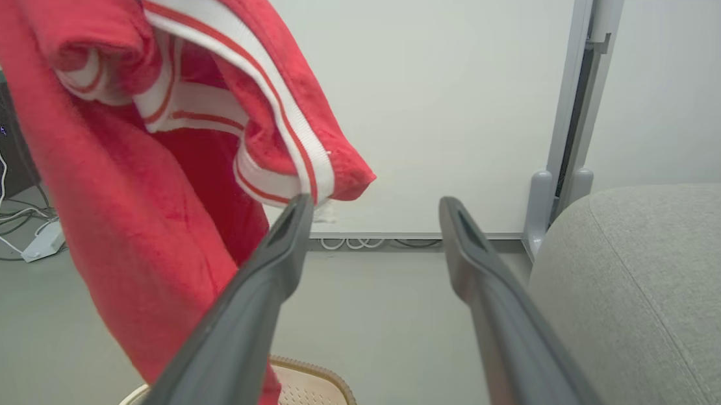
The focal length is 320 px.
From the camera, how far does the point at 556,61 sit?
520 millimetres

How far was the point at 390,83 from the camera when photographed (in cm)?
58.8

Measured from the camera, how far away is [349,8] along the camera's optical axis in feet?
1.748

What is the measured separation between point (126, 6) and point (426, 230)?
708 mm

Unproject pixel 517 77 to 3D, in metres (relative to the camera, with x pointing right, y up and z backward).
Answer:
(0.281, 0.225, -0.544)

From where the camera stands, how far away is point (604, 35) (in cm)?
48.8

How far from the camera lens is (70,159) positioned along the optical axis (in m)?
0.114

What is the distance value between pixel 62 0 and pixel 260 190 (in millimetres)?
87

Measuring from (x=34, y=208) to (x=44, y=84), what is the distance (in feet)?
5.317

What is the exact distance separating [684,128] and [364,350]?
2.419 ft

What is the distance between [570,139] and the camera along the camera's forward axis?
0.595 meters

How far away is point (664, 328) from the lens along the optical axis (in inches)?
8.86

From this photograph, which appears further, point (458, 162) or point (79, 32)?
point (458, 162)

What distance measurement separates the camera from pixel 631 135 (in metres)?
0.565

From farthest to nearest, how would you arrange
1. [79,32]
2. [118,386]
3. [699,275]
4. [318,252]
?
1. [318,252]
2. [118,386]
3. [699,275]
4. [79,32]

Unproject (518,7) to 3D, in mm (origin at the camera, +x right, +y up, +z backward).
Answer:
(258, 321, -488)

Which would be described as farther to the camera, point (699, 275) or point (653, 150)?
point (653, 150)
